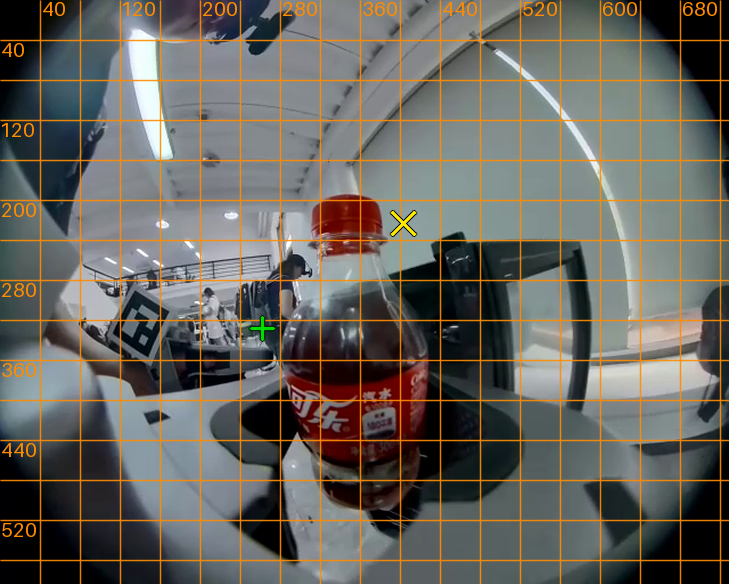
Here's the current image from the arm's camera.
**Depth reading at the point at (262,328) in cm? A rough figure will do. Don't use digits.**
one hundred seventeen centimetres

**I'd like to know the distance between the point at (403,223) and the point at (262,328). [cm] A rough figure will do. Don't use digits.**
one hundred thirty-eight centimetres

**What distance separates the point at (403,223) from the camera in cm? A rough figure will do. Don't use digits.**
one hundred thirty-two centimetres

